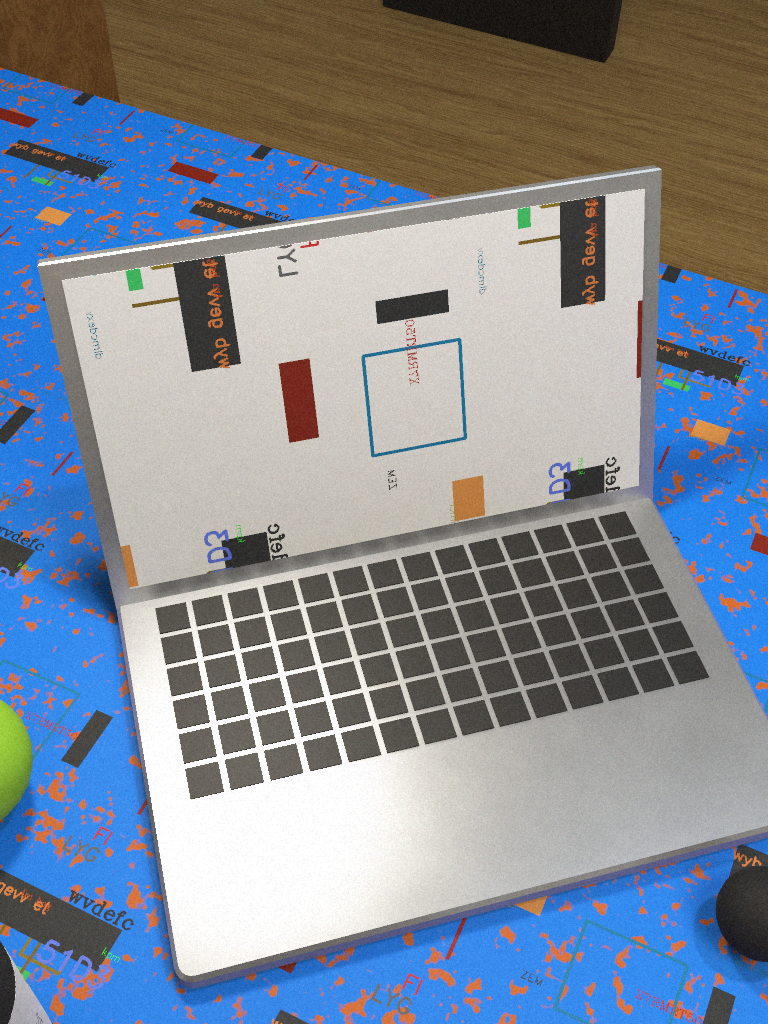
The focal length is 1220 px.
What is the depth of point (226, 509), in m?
0.626
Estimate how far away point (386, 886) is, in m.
0.544
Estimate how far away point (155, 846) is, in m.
0.555
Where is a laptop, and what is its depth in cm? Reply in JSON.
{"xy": [400, 566], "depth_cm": 65.6}
